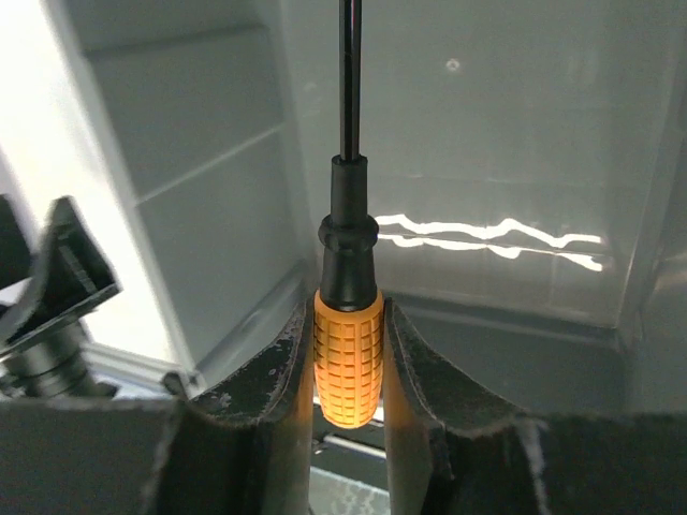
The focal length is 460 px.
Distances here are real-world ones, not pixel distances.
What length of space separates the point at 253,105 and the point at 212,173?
6.4 centimetres

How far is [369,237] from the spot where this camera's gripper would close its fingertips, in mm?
37

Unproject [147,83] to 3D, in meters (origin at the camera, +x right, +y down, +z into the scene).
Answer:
(-0.101, -0.090, 0.240)

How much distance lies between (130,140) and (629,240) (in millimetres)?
312

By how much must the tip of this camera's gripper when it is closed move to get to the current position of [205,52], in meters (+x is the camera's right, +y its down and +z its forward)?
(-0.084, -0.138, 0.125)

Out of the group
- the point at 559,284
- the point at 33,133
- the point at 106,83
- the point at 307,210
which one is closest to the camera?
the point at 106,83

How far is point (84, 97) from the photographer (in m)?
0.217

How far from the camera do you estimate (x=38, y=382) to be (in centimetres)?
38.8

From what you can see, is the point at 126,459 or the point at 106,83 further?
the point at 106,83

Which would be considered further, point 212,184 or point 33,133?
point 33,133

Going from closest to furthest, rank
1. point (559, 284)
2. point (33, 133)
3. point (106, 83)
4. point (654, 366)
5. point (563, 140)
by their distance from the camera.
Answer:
point (106, 83)
point (654, 366)
point (563, 140)
point (559, 284)
point (33, 133)

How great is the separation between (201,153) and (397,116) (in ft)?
0.452

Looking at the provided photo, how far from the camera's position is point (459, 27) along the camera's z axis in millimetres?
283

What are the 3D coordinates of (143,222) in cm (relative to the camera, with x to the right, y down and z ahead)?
(-10.7, -1.9, 25.0)

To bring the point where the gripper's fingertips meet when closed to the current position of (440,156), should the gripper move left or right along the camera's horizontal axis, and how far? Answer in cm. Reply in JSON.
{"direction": "right", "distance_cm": 6.7}

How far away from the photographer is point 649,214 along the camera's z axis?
0.288 metres

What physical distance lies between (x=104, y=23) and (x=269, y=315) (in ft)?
0.757

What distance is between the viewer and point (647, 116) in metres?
0.265

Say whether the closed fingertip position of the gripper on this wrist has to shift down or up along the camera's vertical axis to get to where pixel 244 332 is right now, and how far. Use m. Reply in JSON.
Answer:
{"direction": "down", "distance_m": 0.039}

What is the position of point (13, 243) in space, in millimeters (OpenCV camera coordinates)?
(-300, -13, 425)

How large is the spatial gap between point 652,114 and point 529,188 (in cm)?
8.2

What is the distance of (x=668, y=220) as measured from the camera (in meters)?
0.264

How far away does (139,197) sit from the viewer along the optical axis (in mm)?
245

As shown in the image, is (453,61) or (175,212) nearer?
(175,212)

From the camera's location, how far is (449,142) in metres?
0.322

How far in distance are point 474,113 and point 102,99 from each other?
219mm

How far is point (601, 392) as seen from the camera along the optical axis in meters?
0.323
